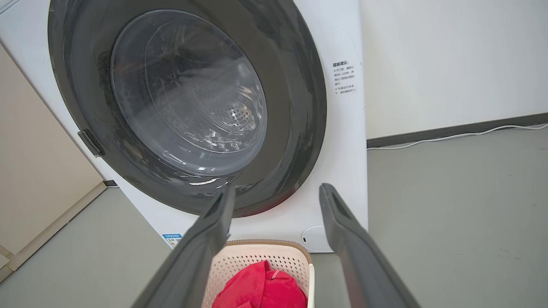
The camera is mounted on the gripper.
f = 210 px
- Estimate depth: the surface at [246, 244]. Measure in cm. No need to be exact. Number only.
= 51
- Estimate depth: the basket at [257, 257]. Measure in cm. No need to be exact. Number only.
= 51
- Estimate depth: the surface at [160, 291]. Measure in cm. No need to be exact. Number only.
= 5
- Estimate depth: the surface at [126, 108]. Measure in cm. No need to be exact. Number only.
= 41
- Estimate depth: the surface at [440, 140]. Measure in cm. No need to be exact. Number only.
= 77
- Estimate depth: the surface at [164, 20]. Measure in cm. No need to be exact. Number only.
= 30
